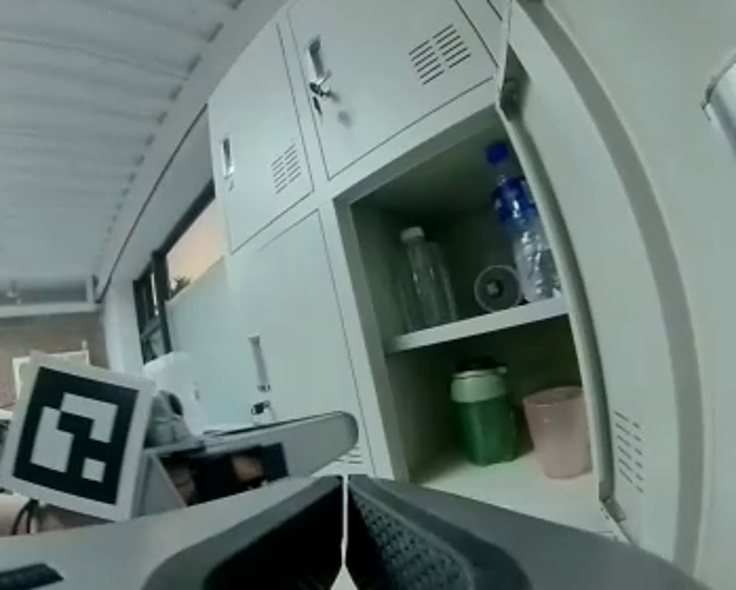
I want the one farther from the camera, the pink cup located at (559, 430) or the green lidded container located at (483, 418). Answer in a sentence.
Looking at the pink cup located at (559, 430) and the green lidded container located at (483, 418), the one further back is the green lidded container.

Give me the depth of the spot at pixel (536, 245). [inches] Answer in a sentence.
Seen from the camera, the spot at pixel (536, 245) lies at a depth of 15.5 in.

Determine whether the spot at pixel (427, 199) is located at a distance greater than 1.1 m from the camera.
No.

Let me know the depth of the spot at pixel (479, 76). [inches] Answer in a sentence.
Measured from the camera, the spot at pixel (479, 76) is 12.3 in away.

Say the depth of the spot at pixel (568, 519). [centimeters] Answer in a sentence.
Looking through the camera, the spot at pixel (568, 519) is about 25.2 cm away.

